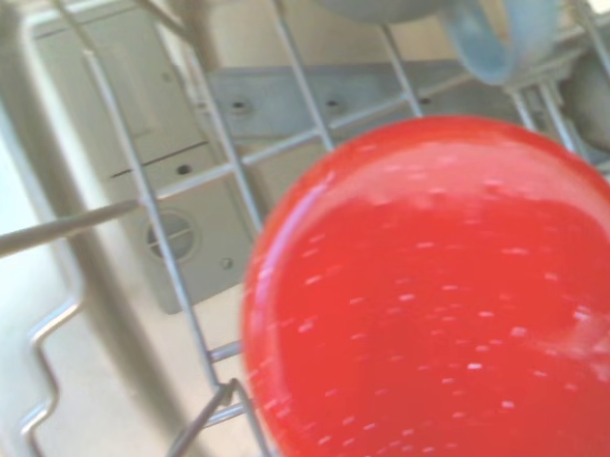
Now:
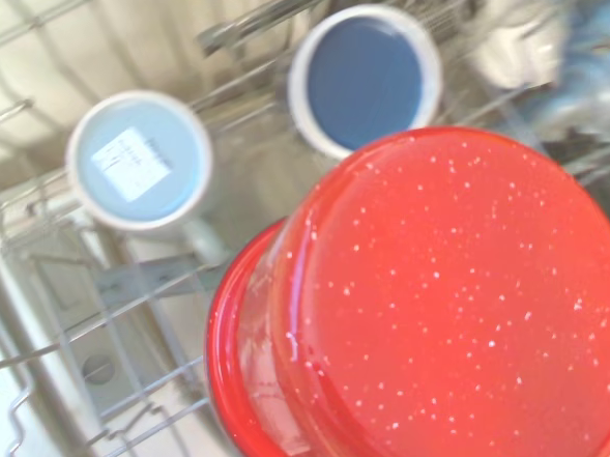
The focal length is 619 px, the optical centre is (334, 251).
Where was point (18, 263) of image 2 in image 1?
[61, 58]
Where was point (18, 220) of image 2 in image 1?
out of view
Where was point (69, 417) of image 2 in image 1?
[122, 297]
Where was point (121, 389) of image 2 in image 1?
[198, 269]
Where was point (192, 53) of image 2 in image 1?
out of view
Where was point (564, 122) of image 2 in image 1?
out of view
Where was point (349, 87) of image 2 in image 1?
out of view
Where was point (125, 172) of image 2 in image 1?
out of view
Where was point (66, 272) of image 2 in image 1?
[132, 83]
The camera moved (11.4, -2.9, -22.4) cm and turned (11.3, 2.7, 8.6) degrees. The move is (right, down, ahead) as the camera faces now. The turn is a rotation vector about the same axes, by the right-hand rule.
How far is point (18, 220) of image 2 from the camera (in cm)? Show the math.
Same point in image 1: out of view, so can't triangulate
Depth ≈ 65.4 cm
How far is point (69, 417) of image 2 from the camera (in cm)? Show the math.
Same point in image 1: (122, 297)
Lens distortion: small
With the camera's turn undone = (122, 297) rotated by (-11.3, -2.7, -8.6) degrees = (99, 461)
Shift in y = 461 - 417 = 44 px
Pixels from centre = 461 - 251 = 210 px
Depth = (focal length × move down - pixels from centre × move ahead) / shift = (619 × (-2.9) - 210 × (-22.4)) / 44 = (-1795.1 - (-4704)) / 44 = 2908.9 / 44 = 66.1 cm
